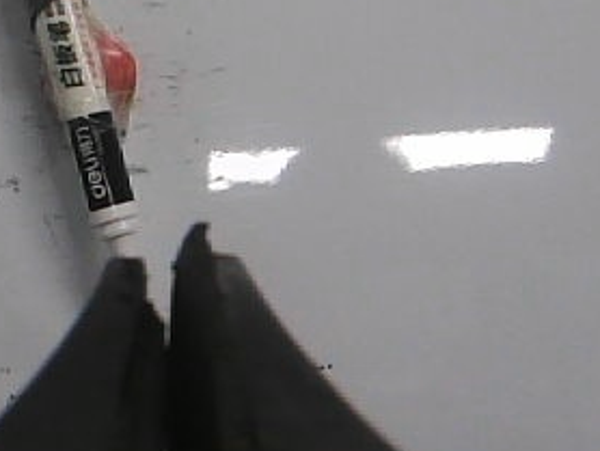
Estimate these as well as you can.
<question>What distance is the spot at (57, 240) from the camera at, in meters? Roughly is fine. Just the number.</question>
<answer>0.33</answer>
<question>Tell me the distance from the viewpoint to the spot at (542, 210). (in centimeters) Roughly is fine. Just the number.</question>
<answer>35</answer>
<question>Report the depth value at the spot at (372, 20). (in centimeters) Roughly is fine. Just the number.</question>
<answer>34</answer>
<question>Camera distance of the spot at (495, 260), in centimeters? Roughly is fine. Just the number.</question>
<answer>35</answer>
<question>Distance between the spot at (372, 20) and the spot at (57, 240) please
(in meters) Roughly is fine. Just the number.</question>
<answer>0.12</answer>
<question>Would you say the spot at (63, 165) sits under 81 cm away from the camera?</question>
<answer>Yes.</answer>
